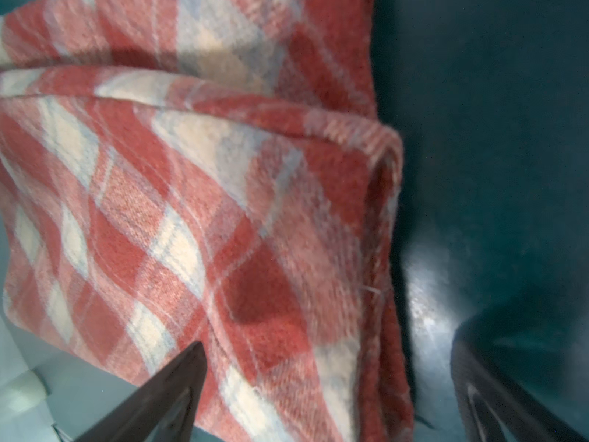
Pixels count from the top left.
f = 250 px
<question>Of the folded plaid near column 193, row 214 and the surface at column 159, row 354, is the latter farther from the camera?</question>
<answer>Yes.</answer>
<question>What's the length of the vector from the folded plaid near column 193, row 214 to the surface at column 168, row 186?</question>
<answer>1.7cm.</answer>
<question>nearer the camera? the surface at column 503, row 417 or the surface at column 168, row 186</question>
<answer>The surface at column 503, row 417.</answer>
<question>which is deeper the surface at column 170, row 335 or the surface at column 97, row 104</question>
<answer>The surface at column 170, row 335.</answer>
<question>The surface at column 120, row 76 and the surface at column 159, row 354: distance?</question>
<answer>15.2cm.</answer>
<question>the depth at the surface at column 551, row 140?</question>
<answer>6.3cm.</answer>
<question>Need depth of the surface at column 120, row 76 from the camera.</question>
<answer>9.9cm.</answer>
